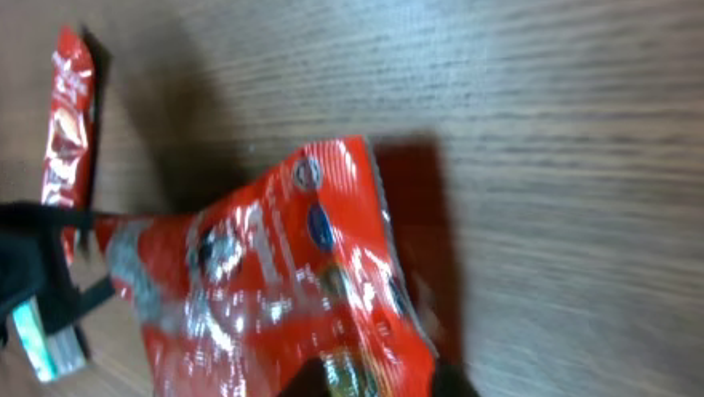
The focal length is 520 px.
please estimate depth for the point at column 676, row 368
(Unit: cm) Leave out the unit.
10.9
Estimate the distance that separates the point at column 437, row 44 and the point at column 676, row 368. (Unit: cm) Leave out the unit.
9.3
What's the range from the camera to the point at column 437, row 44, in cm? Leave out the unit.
13.0
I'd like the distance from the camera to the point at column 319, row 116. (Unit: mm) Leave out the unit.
166
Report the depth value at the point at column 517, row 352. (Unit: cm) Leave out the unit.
13.6
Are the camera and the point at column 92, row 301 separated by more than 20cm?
Yes.
